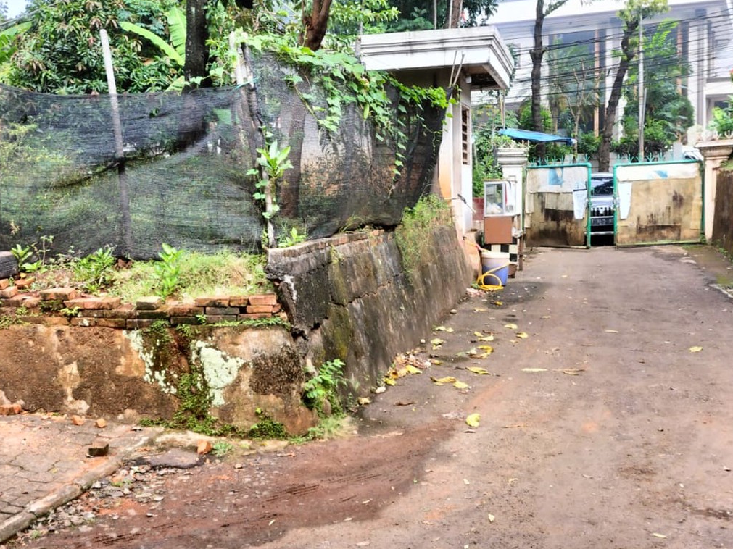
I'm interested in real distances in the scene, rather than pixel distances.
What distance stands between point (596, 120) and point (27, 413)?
140 feet

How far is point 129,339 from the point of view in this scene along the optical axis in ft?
18.4

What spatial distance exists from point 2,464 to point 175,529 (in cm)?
136

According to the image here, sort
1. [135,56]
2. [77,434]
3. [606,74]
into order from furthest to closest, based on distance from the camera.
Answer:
1. [606,74]
2. [135,56]
3. [77,434]

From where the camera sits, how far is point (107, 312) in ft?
18.4

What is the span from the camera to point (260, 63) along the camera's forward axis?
6.09 metres

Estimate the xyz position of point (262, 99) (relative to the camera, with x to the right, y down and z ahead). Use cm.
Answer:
(-79, -133, 606)

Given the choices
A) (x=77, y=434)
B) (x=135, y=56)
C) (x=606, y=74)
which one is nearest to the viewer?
(x=77, y=434)

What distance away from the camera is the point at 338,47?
37.8ft

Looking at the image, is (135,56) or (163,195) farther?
(135,56)

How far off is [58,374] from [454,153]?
9.28m

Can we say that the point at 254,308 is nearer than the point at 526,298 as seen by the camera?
Yes

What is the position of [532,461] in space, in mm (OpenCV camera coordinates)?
(1094, 1236, 5380)

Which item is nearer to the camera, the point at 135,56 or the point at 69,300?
the point at 69,300

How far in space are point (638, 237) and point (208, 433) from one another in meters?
17.2

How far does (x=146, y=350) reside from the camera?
5.58m

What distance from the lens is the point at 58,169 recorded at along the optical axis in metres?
6.18

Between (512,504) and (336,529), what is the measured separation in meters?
1.05

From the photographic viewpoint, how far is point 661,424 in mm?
6208

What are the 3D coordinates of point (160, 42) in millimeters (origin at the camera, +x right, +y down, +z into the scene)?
(-2433, -2742, 9382)

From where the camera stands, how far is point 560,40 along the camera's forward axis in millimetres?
57200

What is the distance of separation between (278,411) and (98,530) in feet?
5.31

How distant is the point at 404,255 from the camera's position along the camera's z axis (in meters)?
9.30
